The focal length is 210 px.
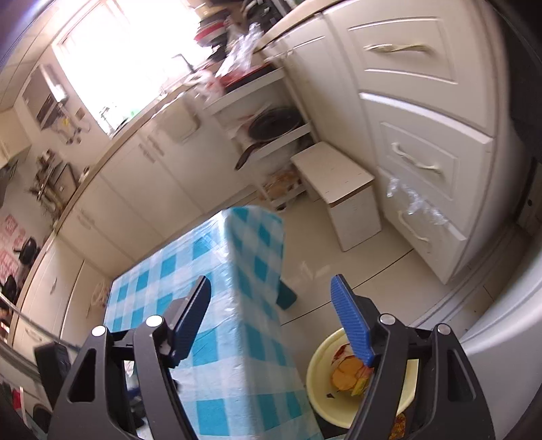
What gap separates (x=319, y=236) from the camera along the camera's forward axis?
855 millimetres

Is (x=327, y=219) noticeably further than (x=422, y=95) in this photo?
Yes

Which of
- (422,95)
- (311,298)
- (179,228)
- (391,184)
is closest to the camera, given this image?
(422,95)

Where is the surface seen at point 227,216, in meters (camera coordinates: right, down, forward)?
(-0.100, -0.024, 0.470)

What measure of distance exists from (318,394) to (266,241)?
42.4 cm

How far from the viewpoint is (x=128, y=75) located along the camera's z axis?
989 mm

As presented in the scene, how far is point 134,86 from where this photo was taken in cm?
106.1

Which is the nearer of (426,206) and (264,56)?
(426,206)

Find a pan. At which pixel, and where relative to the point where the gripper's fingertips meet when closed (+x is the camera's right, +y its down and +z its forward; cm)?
[274,125], offset (1.5, -50.3, 75.2)

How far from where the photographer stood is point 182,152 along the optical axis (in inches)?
38.93

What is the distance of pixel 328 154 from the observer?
2.473ft

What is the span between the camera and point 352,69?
0.341m

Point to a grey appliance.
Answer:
[501,325]

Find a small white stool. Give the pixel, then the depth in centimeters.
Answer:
[346, 193], 57.9 centimeters

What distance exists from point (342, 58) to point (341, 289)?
1.637 feet

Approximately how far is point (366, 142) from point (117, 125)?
5.837 feet

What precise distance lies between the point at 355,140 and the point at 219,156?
73.5 cm

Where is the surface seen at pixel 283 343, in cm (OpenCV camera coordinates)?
(2.8, 26.5, 42.4)

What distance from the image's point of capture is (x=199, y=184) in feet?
3.717

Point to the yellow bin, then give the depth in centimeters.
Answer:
[322,399], 28.9 centimeters

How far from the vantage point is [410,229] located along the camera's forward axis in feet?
1.552
